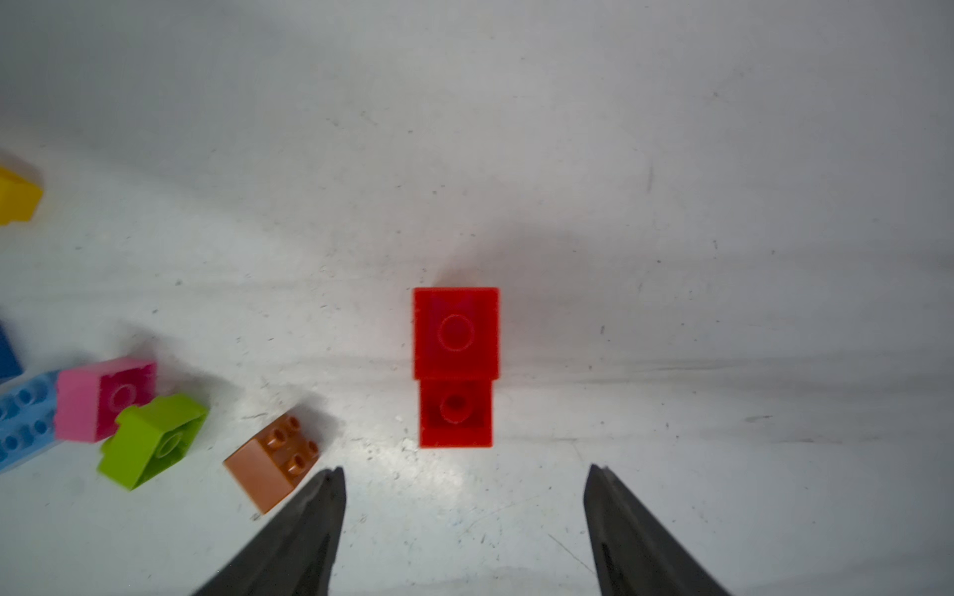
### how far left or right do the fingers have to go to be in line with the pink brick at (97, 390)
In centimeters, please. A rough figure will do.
18 centimeters to the left

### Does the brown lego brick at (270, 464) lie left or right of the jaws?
left

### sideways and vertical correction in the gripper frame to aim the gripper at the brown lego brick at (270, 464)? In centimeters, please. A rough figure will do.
9 centimeters to the left, then 5 centimeters down

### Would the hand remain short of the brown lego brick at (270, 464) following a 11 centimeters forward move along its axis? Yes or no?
no

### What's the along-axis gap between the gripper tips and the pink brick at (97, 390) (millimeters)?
59 millimeters

